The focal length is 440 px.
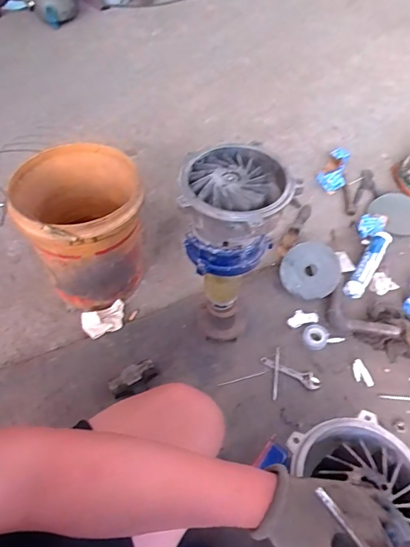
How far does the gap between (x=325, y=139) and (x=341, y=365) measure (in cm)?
95.6

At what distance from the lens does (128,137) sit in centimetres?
168.9

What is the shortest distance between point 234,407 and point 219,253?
41.0 cm

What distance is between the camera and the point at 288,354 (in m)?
1.10

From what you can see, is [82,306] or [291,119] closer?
[82,306]

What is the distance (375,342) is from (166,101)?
1.17 meters

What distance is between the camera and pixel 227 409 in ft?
3.36

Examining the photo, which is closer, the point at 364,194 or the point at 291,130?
the point at 364,194

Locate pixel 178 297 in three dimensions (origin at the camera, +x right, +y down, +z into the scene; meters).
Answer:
(-0.076, 0.067, 1.226)

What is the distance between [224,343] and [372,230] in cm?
60.1

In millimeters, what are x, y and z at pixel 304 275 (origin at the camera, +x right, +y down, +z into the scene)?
(276, 6, 1215)

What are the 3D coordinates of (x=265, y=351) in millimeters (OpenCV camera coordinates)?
(154, 198, 1108)

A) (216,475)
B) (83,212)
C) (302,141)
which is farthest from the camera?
(302,141)

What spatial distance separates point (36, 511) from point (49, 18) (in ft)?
8.99

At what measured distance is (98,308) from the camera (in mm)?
1193

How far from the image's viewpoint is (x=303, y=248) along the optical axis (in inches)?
48.47

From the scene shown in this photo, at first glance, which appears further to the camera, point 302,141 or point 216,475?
point 302,141

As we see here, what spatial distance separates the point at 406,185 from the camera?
1.48 metres

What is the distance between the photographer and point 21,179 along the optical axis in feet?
3.57

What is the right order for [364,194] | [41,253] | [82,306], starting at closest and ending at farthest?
[41,253] → [82,306] → [364,194]

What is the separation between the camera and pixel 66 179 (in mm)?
1138

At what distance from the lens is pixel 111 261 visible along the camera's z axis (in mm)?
1056

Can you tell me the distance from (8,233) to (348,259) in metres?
1.06
